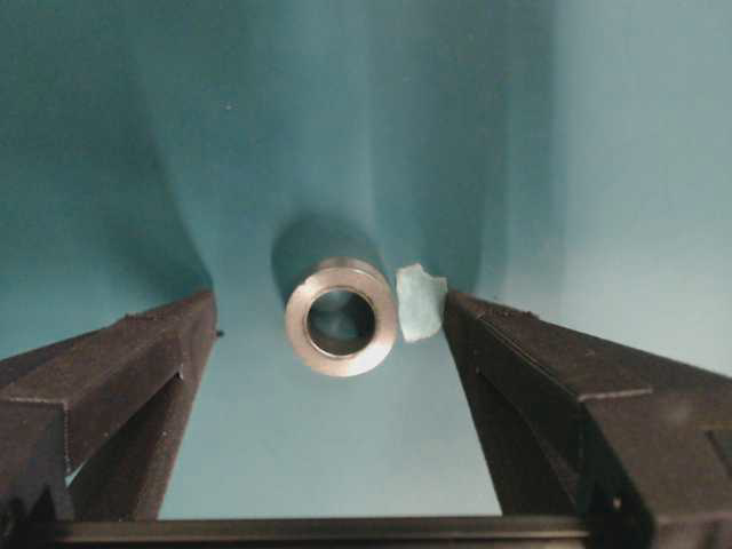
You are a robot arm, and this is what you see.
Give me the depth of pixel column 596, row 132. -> 15.4 cm
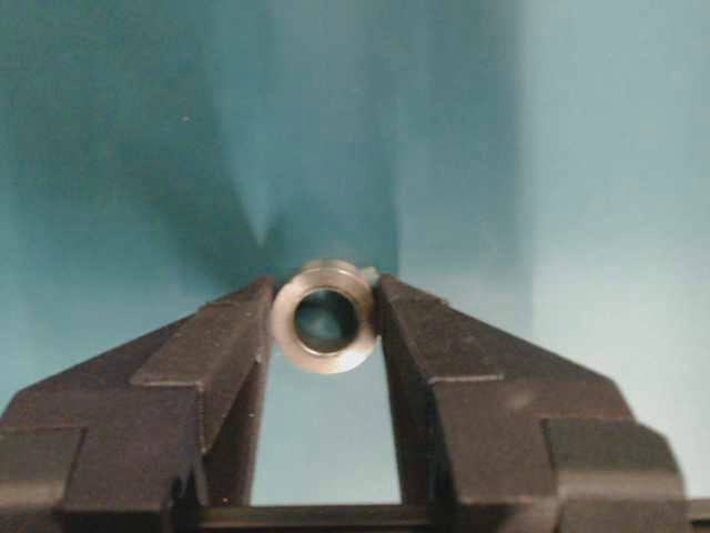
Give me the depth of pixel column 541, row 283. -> 16.4 cm
